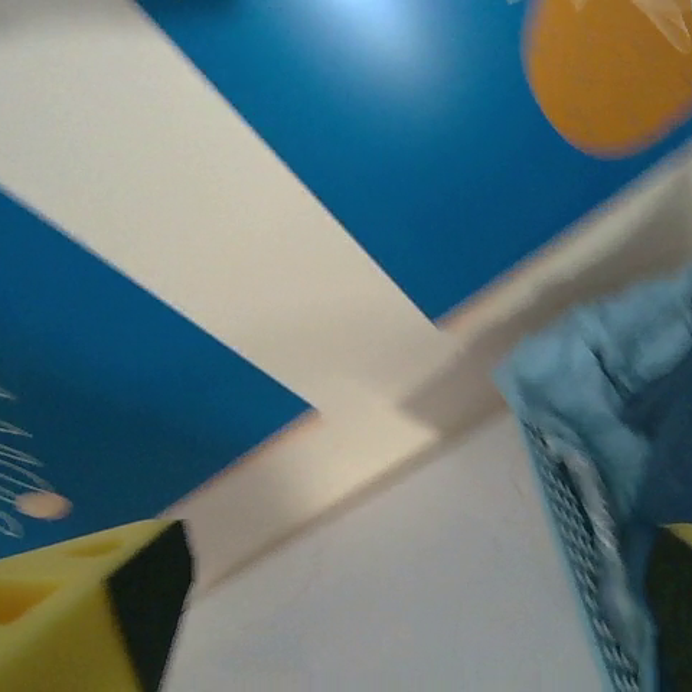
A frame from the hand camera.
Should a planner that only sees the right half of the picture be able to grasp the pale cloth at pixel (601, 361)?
yes
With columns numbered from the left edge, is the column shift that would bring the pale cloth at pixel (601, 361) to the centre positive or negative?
negative
